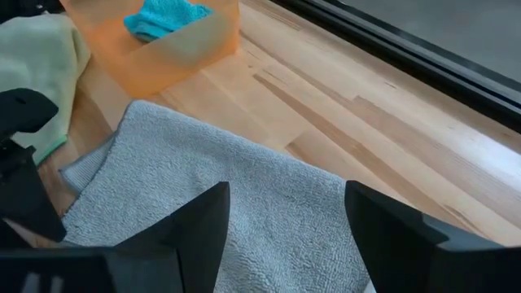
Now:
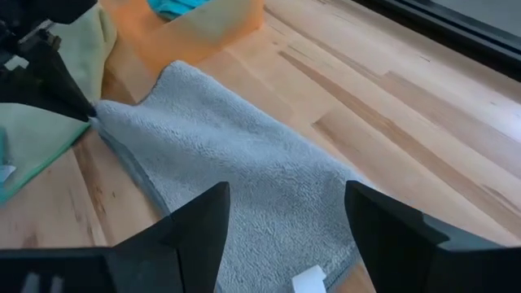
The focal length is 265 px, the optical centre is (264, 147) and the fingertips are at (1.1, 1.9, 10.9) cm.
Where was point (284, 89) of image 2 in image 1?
[259, 111]
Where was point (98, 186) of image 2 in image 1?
[64, 209]
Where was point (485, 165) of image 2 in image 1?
[446, 186]
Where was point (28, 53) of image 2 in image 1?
out of view
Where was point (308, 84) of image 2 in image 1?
[282, 107]
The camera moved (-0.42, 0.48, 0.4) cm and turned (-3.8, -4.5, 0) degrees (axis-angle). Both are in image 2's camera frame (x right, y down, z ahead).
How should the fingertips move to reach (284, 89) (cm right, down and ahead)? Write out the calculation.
In image 1: (259, 111)
Lens distortion: small
Corrected for the turn = (259, 111) rotated by (3.8, 4.5, 0) degrees = (280, 93)
Parallax in x = 280 − 284 = -4 px, too small to triangulate
Estimated depth ≈ 30.9 cm
Right of the camera = (x − centre x) × depth / focal length = (284 − 264) × 30.9 / 265 = 2.3 cm
Down from the camera = (y − centre y) × depth / focal length = (89 − 147) × 30.9 / 265 = -6.8 cm
From the fingertips = (right, down, depth) − fingertips = (2.3, -6.8, 30.9) − (1.1, 1.9, 10.9) = (1.2, -8.7, 20.0) cm
Would the fingertips close on that exact spot? no
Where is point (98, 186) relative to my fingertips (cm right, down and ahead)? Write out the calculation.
In image 1: (64, 209)
Lens distortion: small
Corrected for the turn = (64, 209) rotated by (3.8, 4.5, 0) degrees = (97, 188)
Parallax in y = 188 − 186 = 2 px, too small to triangulate
Estimated depth ≈ 27.7 cm
Right of the camera ≈ -17.6 cm
Down from the camera ≈ 4.2 cm
From the fingertips = (right, down, depth) − fingertips = (-17.6, 4.2, 27.7) − (1.1, 1.9, 10.9) = (-18.7, 2.3, 16.8) cm
Would the fingertips close on that exact spot? no
